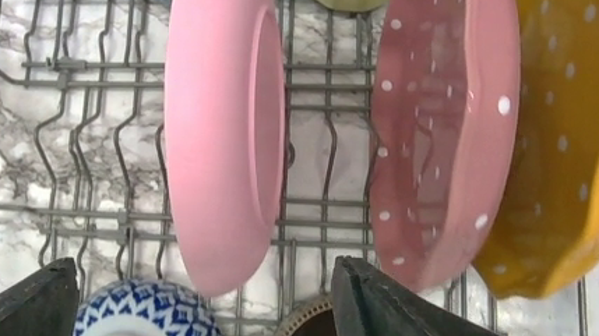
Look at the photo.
If the photo were rotated a quarter turn clockwise, would the dotted orange plate at (567, 99) end up nearer the top or bottom?
=> Bottom.
Splitting the image down the middle, would the right piece hold more or less of the dotted orange plate at (567, 99) than the left piece?
=> More.
